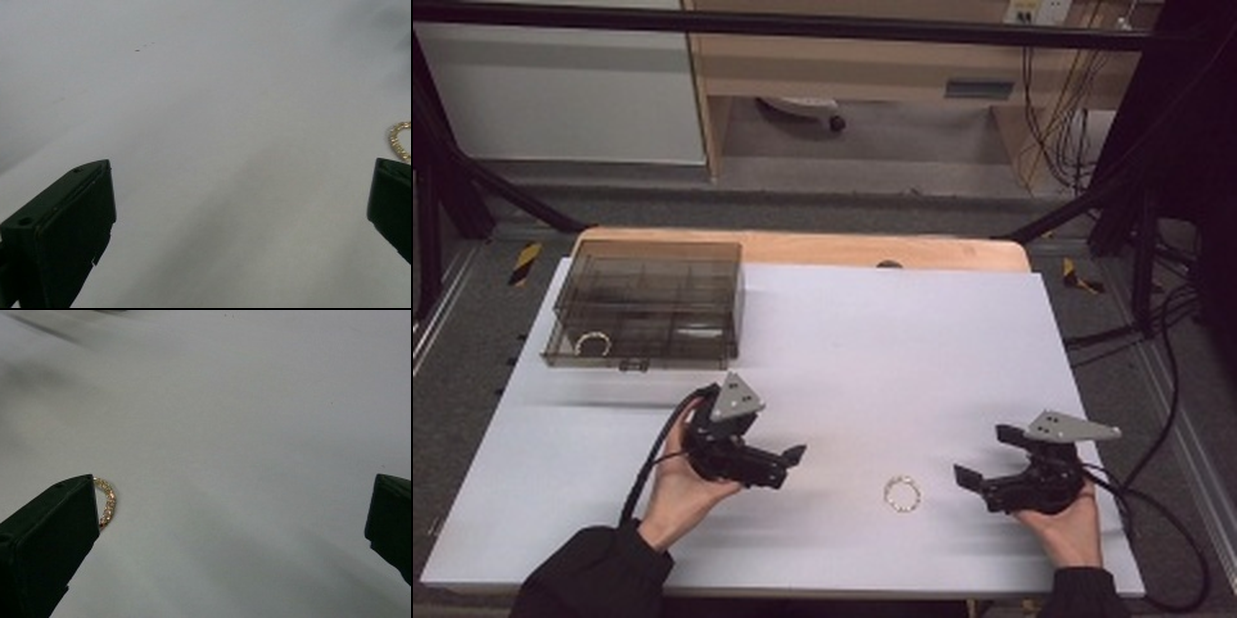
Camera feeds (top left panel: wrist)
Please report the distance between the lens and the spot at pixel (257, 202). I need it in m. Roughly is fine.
The spot at pixel (257, 202) sits about 0.17 metres away.
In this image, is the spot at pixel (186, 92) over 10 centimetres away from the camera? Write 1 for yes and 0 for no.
1
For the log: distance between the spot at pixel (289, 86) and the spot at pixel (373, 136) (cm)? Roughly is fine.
It's about 8 centimetres.
